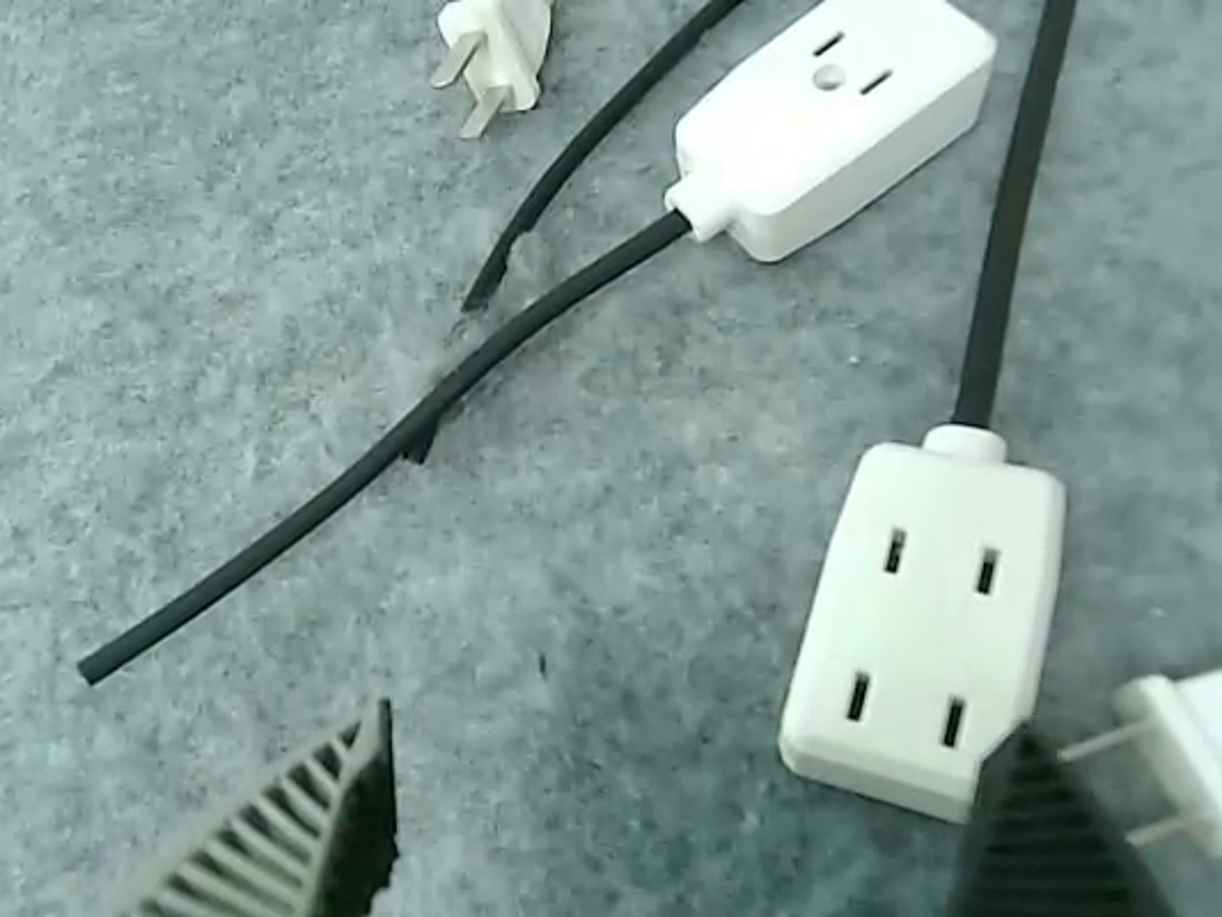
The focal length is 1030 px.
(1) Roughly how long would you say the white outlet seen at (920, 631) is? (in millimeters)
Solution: 57
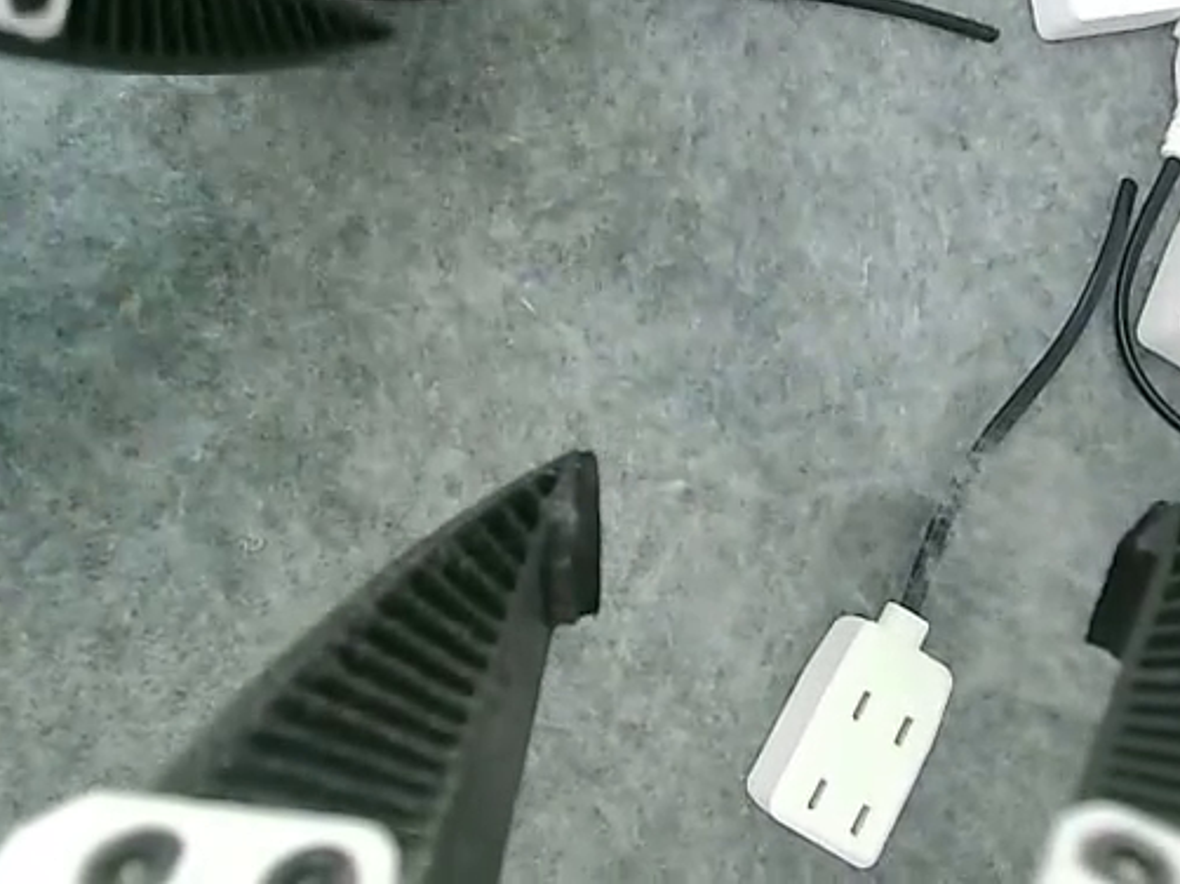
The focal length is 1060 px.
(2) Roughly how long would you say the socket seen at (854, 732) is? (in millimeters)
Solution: 57
